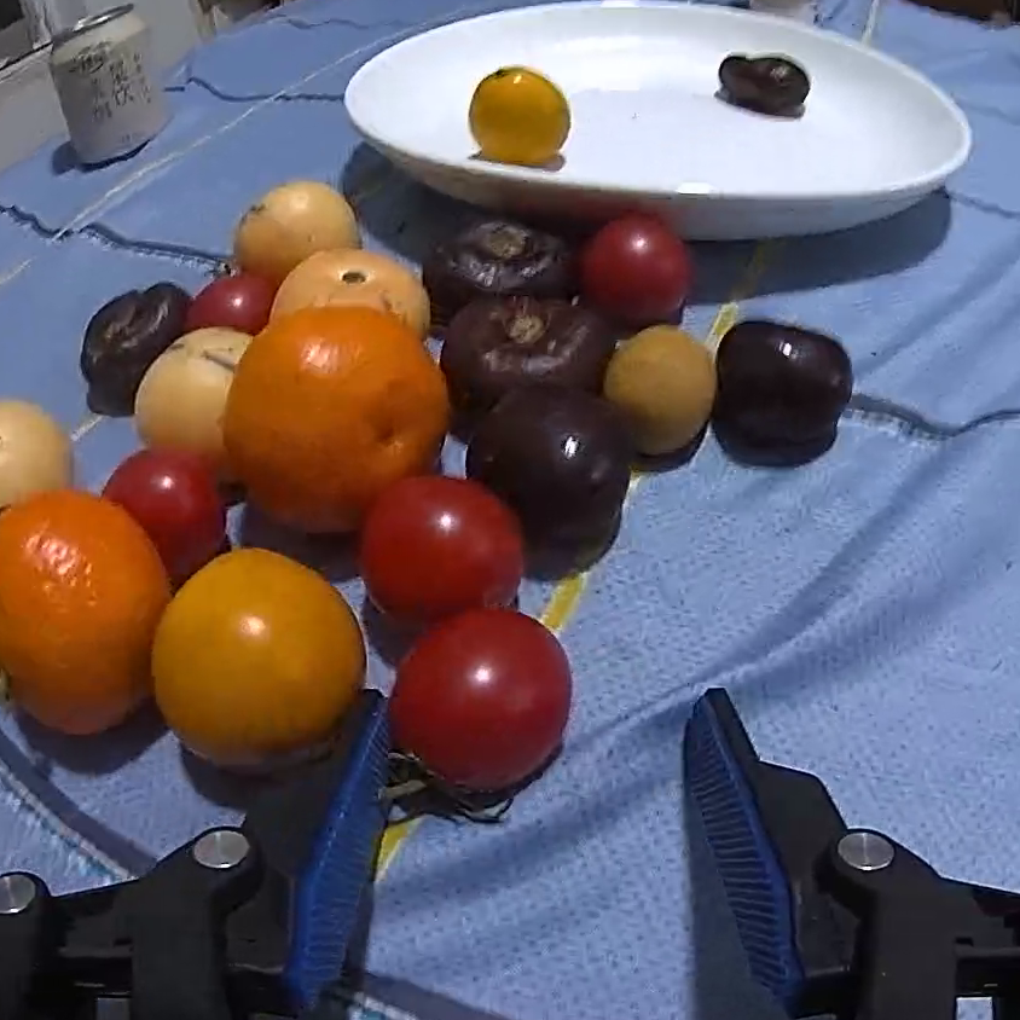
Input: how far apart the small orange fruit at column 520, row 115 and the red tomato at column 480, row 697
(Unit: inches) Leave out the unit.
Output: 8.5
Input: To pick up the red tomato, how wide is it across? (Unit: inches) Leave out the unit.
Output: 1.1
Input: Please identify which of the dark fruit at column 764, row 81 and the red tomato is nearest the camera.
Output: red tomato
